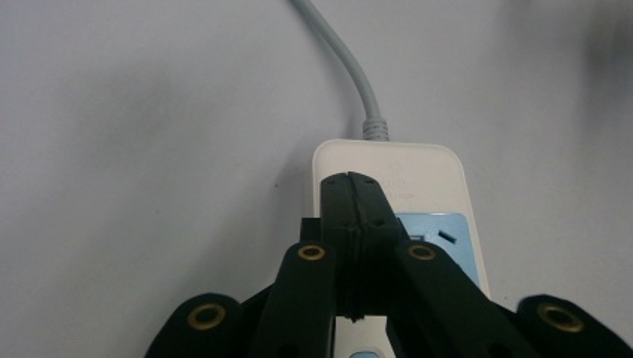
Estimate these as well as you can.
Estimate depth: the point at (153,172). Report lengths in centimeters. 15.0
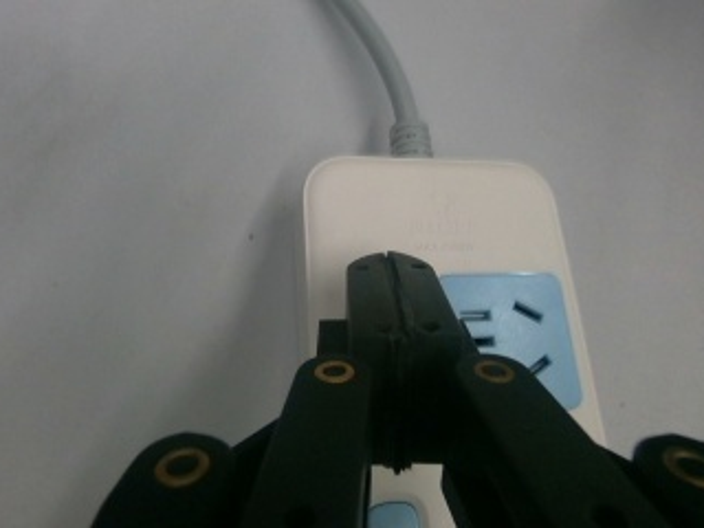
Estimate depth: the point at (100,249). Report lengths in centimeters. 13.3
